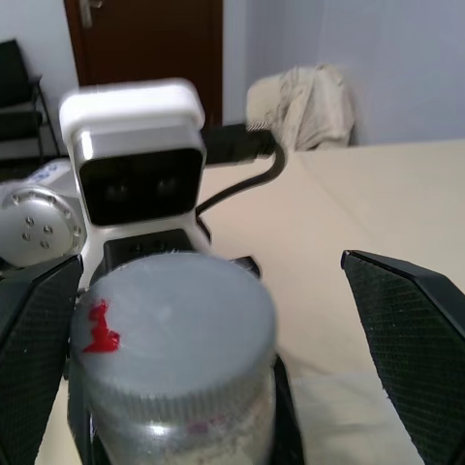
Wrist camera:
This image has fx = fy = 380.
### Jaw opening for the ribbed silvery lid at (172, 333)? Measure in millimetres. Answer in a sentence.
The ribbed silvery lid at (172, 333) is roughly 44 mm across.

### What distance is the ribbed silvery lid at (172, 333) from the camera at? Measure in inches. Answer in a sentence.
The camera sees the ribbed silvery lid at (172, 333) at a depth of 3.1 in.

